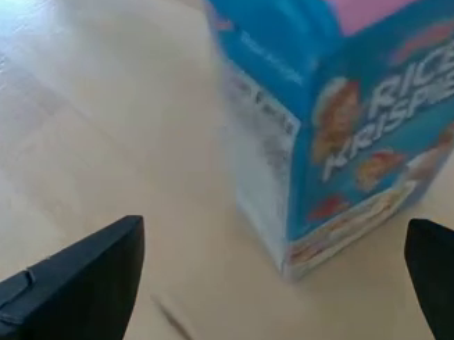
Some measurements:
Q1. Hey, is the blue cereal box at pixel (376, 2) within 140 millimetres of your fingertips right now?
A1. Yes

